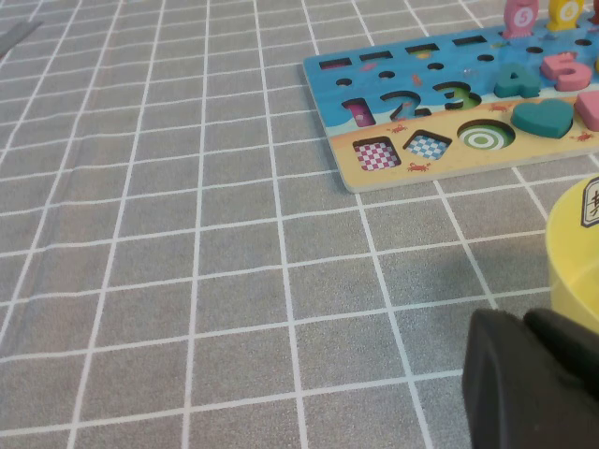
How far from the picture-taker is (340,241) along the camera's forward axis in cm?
30.6

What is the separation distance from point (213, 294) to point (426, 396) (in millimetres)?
115

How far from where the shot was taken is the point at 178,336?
27.0 centimetres

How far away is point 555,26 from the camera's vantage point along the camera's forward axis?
0.446 meters

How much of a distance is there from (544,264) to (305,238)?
12.1 cm

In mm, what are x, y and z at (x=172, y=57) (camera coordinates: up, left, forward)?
(149, 110, 493)

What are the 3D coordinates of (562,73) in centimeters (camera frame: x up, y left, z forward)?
(10.9, -18.2, 39.9)

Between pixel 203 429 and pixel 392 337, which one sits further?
pixel 392 337

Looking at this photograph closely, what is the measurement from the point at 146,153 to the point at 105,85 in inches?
4.62

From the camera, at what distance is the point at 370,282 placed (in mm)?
282

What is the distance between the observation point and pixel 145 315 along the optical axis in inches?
11.10

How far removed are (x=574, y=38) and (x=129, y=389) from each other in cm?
40.1

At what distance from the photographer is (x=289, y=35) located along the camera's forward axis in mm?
503

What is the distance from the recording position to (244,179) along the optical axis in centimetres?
35.6

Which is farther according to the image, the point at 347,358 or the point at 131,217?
the point at 131,217

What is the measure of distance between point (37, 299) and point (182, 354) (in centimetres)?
9.2

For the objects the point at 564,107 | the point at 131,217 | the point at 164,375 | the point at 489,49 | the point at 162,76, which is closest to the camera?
the point at 164,375

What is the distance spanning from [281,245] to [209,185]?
0.247 ft

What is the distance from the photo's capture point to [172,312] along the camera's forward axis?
0.281 meters

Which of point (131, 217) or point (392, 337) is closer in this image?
point (392, 337)

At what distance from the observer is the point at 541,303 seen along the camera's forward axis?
0.263 m

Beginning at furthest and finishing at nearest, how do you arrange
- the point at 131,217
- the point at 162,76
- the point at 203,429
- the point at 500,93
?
the point at 162,76
the point at 500,93
the point at 131,217
the point at 203,429

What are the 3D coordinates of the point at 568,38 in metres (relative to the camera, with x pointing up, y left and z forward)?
(0.146, -0.204, 0.437)
